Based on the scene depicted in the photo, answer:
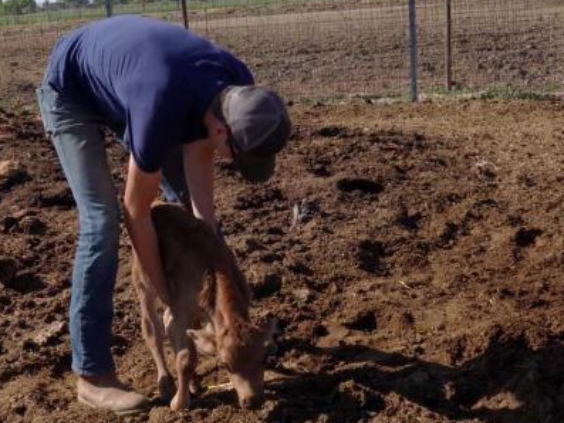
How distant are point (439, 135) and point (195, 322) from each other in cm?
575

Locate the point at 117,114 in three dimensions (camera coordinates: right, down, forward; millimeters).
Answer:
(-718, -424, 4448)

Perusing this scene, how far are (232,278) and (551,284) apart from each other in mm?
2429

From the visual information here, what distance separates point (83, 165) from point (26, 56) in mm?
21500

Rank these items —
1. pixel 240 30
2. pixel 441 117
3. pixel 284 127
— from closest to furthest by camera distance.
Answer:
pixel 284 127 → pixel 441 117 → pixel 240 30

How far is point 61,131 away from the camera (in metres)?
4.64

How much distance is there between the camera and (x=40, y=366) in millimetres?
5394

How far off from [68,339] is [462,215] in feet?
10.4

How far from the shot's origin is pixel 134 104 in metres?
4.01

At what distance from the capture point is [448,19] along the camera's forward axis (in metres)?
13.4

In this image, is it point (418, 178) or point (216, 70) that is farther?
point (418, 178)

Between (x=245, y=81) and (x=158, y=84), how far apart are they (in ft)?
1.38

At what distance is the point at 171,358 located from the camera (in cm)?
544

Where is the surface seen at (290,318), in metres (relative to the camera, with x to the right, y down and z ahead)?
(0.05, 0.61, 5.81)

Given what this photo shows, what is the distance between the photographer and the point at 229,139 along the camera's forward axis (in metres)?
3.91

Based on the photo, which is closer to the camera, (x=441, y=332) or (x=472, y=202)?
(x=441, y=332)

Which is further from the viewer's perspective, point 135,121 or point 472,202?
point 472,202

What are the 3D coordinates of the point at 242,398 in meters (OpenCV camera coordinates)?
(-0.17, 0.81, 4.42)

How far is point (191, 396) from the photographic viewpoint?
16.1ft

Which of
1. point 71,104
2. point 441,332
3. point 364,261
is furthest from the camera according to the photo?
point 364,261

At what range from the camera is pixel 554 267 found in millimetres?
6417

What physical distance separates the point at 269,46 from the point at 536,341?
61.0 feet

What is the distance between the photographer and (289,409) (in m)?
4.62
